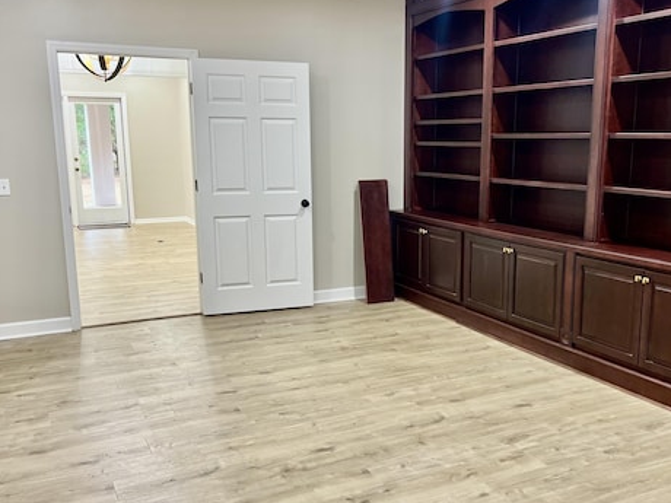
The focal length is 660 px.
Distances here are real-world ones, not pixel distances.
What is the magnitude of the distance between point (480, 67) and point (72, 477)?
4332 millimetres

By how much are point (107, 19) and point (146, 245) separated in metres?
4.76

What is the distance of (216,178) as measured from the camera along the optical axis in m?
5.47

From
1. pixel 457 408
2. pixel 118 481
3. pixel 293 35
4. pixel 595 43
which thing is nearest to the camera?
pixel 118 481

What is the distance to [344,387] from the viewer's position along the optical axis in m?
3.93

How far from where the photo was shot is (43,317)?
5153 millimetres

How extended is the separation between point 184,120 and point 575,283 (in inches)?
354

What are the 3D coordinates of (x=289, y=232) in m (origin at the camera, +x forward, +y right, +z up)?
(5.74, -0.39, 0.16)

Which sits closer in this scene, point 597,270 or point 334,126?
point 597,270

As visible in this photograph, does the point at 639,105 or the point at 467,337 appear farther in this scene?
the point at 467,337

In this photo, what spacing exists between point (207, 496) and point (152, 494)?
0.23 meters

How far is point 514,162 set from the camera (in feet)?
17.0

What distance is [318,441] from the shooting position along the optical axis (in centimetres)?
322

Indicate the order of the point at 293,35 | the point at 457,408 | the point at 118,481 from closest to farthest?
the point at 118,481, the point at 457,408, the point at 293,35

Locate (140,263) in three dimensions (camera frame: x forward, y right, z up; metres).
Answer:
(8.07, -2.32, -0.15)

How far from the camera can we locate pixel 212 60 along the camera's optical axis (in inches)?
208

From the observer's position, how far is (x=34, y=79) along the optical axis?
492 cm

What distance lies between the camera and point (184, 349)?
15.5 feet

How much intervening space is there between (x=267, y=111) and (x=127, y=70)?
255 inches

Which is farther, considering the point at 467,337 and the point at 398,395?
the point at 467,337

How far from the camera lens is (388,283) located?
605 cm

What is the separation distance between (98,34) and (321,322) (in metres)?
2.75

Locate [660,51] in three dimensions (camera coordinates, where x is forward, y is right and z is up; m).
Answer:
(3.96, 2.00, 1.23)
